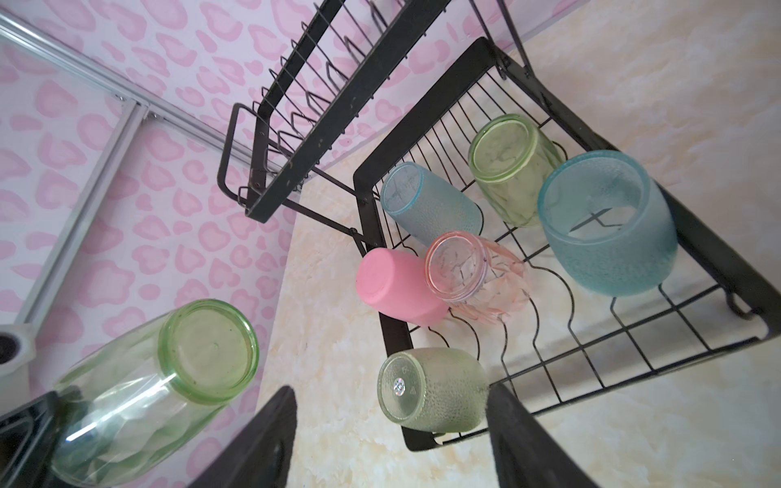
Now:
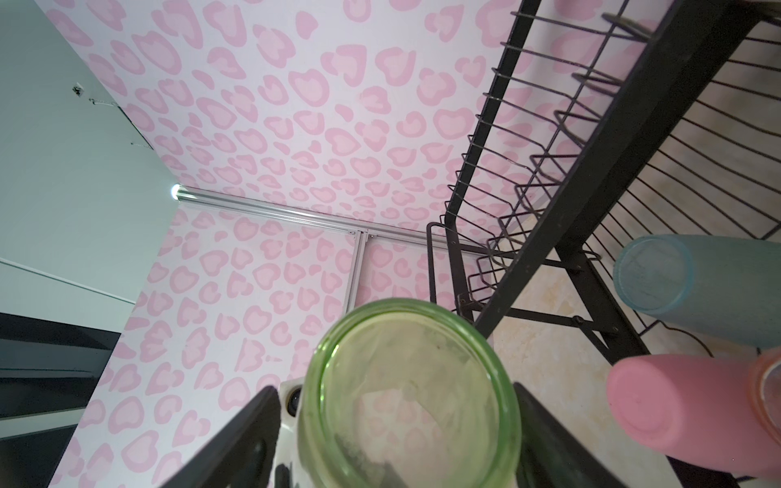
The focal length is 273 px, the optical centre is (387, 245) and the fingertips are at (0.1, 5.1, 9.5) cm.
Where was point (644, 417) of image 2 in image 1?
[373, 284]
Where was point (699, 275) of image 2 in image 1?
[423, 190]
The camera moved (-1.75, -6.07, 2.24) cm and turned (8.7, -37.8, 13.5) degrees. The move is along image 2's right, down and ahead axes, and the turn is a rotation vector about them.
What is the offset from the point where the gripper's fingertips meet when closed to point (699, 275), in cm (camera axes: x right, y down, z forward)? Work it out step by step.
Same point in image 1: (423, 190)
Lens distortion: small, but non-square pixels can throw off triangulation
Estimated depth ≈ 18.2 cm
Right of the camera = (x − centre x) × depth ÷ focal length = (699 − 387) × 18.2 ÷ 273 = 20.8 cm
Down from the camera = (y − centre y) × depth ÷ focal length = (275 − 245) × 18.2 ÷ 273 = 2.0 cm
Offset = (right, down, depth) − fingertips = (20.8, 2.0, 18.2) − (0.1, 5.1, 9.5) = (20.7, -3.1, 8.7) cm
Is that point where the fingertips would close? no
